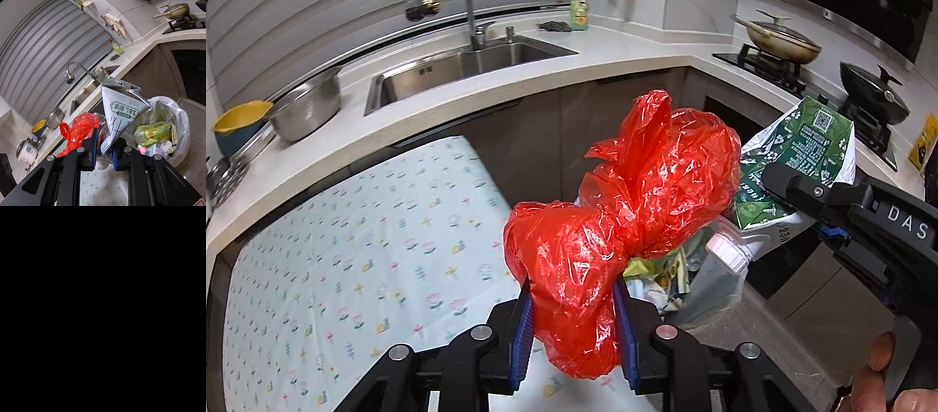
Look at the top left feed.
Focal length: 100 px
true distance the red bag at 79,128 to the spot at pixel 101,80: 97.3 cm
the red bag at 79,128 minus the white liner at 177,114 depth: -8.8 cm
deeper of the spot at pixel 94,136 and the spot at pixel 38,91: the spot at pixel 38,91
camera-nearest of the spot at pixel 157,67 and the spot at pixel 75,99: the spot at pixel 157,67
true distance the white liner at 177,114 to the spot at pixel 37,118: 151.1 cm
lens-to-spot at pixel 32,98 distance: 107.4 cm
